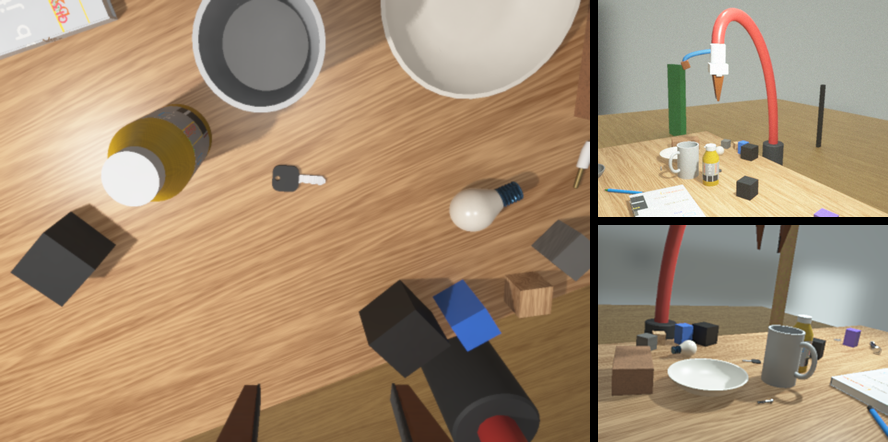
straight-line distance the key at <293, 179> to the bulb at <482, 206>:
15.0 cm
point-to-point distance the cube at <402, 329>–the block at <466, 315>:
5.5 cm
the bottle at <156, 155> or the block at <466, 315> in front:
the bottle
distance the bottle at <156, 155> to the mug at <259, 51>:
12.6 cm
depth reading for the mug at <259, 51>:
31.3 cm
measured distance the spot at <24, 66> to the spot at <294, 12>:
20.1 cm
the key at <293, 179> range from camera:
35.1 cm
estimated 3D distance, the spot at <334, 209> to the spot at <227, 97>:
16.2 cm
